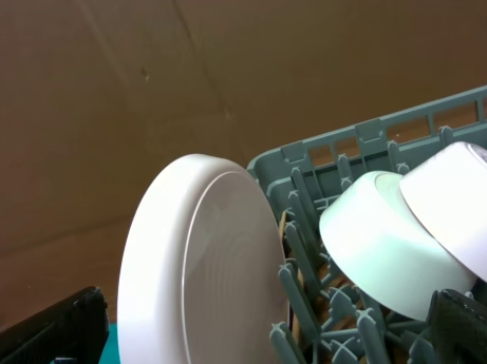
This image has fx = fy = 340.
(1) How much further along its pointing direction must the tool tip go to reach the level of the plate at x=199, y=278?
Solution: 5.8 centimeters
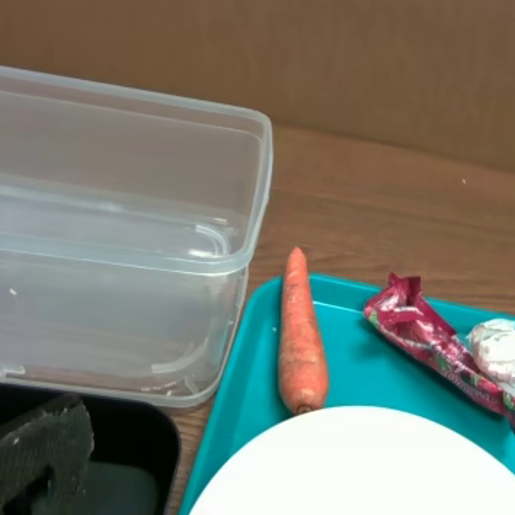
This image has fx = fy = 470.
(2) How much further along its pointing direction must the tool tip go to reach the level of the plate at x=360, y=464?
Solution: 9.9 centimeters
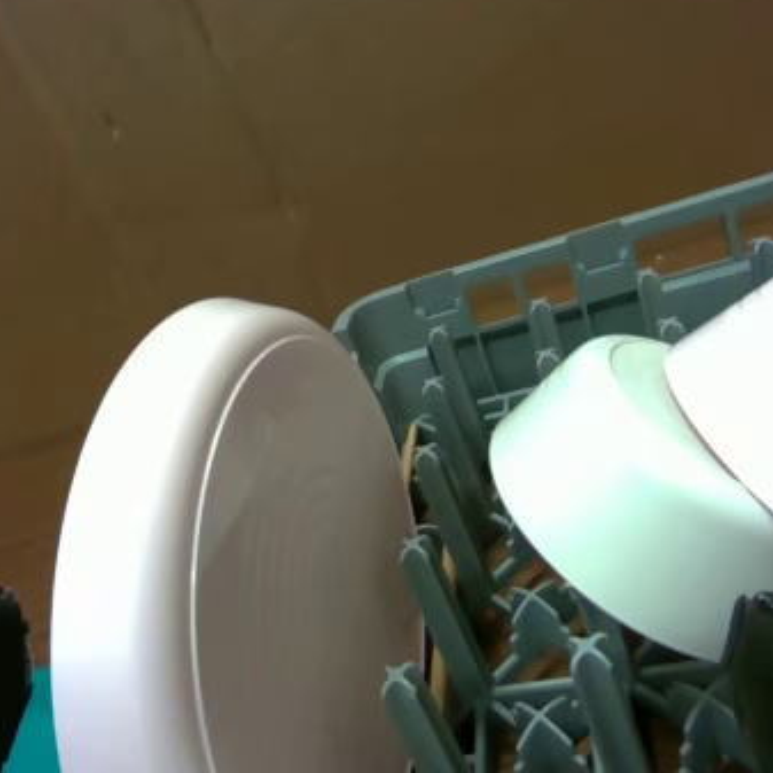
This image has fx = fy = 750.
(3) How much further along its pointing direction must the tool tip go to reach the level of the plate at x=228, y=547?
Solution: 6.2 centimeters
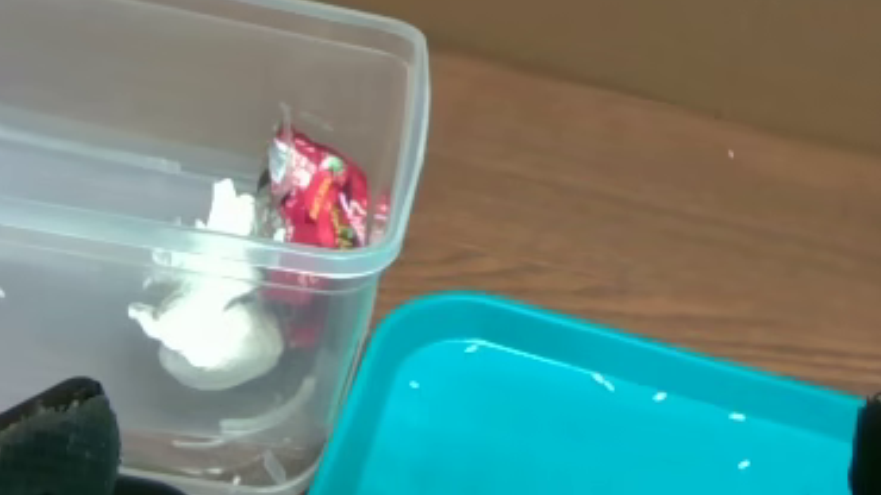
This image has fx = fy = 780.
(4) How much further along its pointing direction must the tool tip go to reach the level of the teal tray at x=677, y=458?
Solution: 15.7 centimeters
